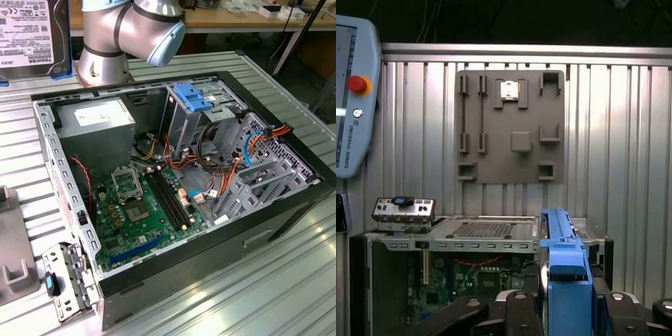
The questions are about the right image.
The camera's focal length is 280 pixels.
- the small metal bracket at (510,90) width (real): 3 centimeters
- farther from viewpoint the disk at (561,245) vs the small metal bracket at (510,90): the small metal bracket
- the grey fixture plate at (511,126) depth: 53 centimeters
